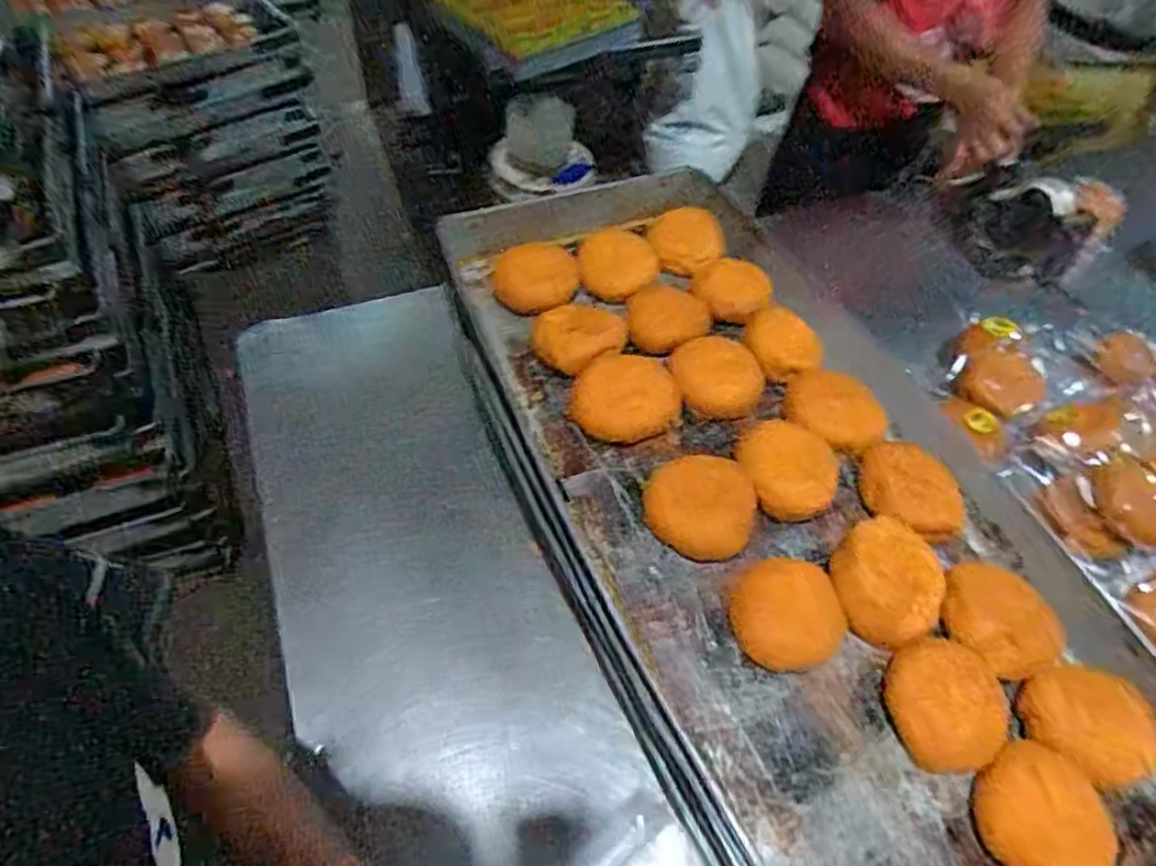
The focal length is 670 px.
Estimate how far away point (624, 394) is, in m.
0.68
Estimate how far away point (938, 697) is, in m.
0.53
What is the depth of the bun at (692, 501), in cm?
62.0
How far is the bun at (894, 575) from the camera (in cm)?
59.0
